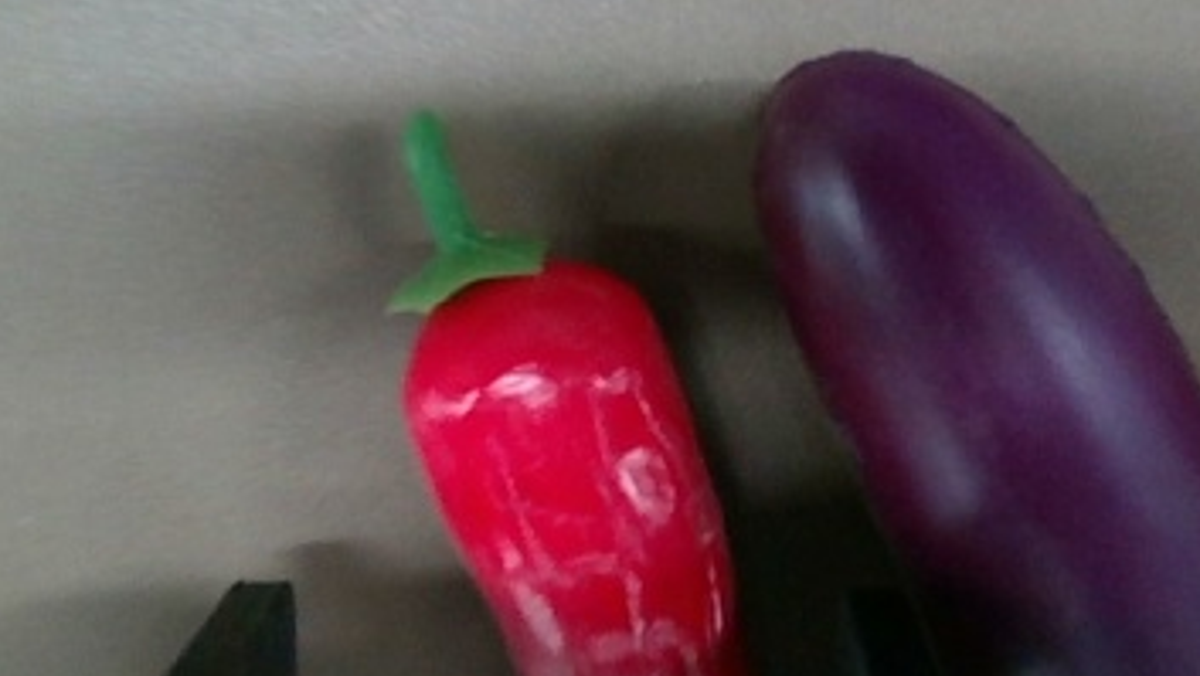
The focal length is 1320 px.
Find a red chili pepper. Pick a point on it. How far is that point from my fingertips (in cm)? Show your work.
Where the fingertips would meet: pixel (567, 645), depth ≈ 16.4 cm
Red chili pepper: pixel (545, 395), depth ≈ 13.8 cm
Ahead = object depth − fingertip depth = 13.8 − 16.4 = -2.6 cm
Right of the fingertips ≈ -0.1 cm
Down from the fingertips ≈ -3.6 cm
Total distance = √(ahead² + right² + down²) = √((-2.6)² + (-0.1)² + (-3.6)²) = 4.4 cm
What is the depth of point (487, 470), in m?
0.14
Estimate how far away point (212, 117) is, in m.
0.16
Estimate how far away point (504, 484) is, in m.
0.14
